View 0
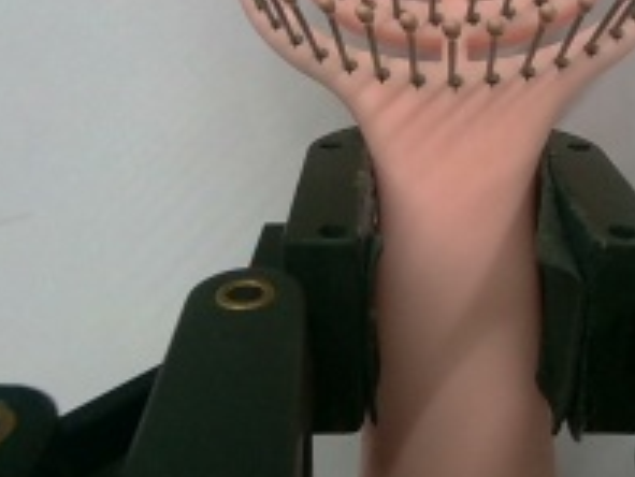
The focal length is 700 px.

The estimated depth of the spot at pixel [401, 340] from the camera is 9.0 centimetres.
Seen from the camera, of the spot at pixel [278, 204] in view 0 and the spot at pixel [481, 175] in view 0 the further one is the spot at pixel [278, 204] in view 0.
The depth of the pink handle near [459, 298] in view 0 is 8.9 centimetres.
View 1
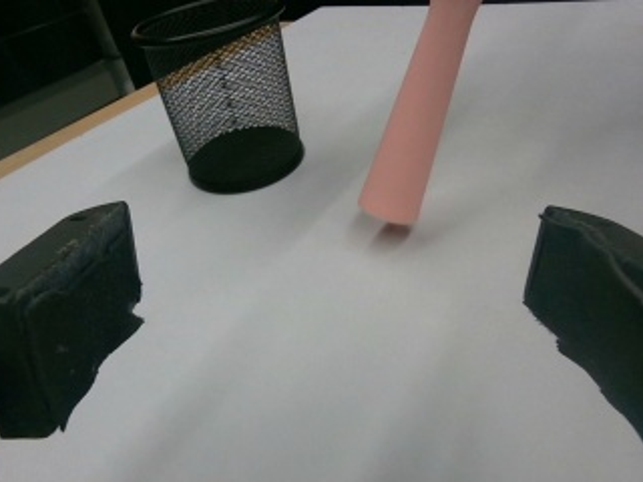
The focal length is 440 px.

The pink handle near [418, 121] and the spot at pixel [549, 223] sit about 13.0 centimetres from each other.
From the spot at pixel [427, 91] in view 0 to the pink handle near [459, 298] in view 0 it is 2.8 centimetres.
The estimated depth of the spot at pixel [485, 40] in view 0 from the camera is 9.1 centimetres.
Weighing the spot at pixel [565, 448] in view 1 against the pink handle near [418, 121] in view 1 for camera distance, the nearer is the spot at pixel [565, 448] in view 1.
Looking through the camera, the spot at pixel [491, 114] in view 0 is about 9.2 centimetres away.
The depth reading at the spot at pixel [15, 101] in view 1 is 144.2 centimetres.
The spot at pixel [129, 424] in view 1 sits 16.5 centimetres from the camera.
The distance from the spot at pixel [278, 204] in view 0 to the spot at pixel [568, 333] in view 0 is 7.6 centimetres.
